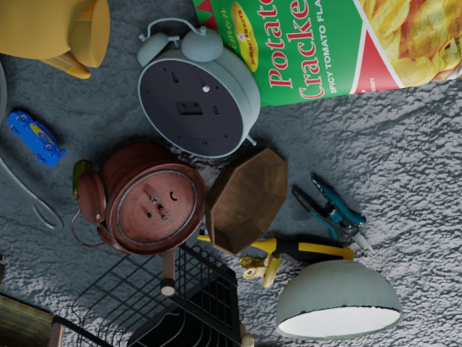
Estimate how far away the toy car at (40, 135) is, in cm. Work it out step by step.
Edges: (11, 111), (58, 162)
Physical span ≈ 7.8 cm
Apparent span = √((58 − 11)² + (162 − 111)²) = 69 px
Focal length ≈ 780 px
Depth = focal length × physical span / apparent span = 780 × 7.8 / 69 = 88.2 cm
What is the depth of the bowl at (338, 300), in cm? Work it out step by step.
Edges: (276, 311), (400, 302)
Physical span ≈ 15.4 cm
Apparent span = √((400 − 276)² + (311 − 302)²) = 124 px
Depth = focal length × physical span / apparent span = 780 × 15.4 / 124 = 96.9 cm
